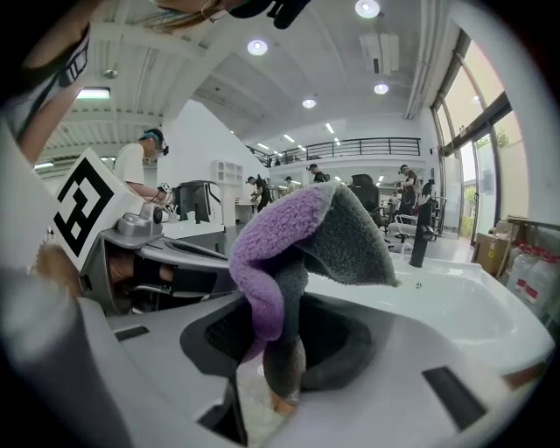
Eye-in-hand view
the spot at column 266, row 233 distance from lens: 2.6 in
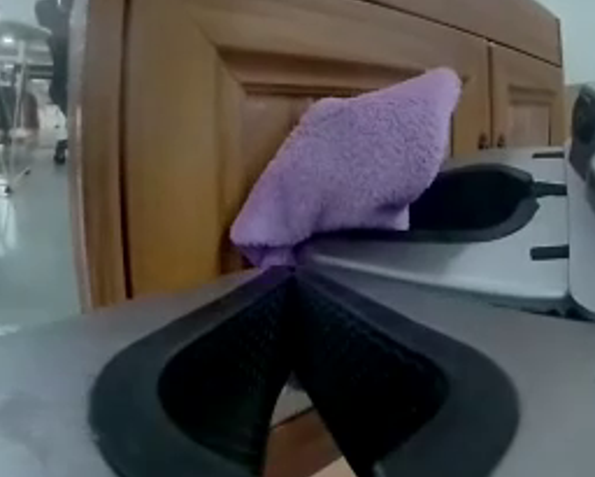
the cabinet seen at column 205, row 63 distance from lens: 4.5 in
